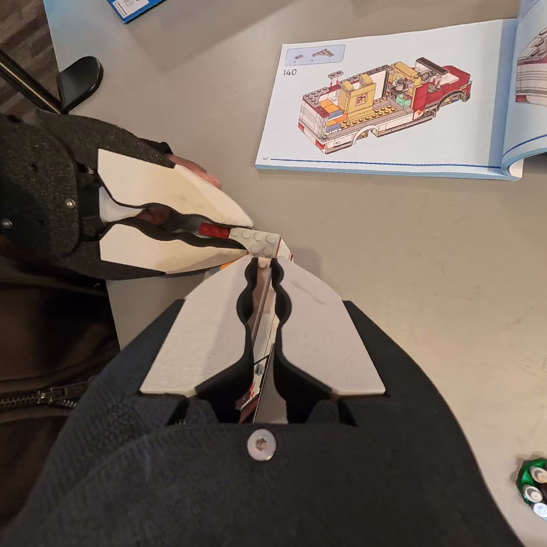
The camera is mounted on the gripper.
distance the surface at (x=515, y=194) to the surface at (x=195, y=59) = 0.329 meters
the surface at (x=173, y=355) camera distance = 0.072 meters
point-to-point distance the surface at (x=83, y=60)–the surface at (x=309, y=96) = 0.310 meters
farther item, the surface at (x=309, y=96) vs the surface at (x=83, y=60) = The surface at (x=83, y=60)
the surface at (x=195, y=59) vs the surface at (x=11, y=283) nearer = The surface at (x=11, y=283)
the surface at (x=515, y=194)/the surface at (x=196, y=221) farther from lens = The surface at (x=196, y=221)
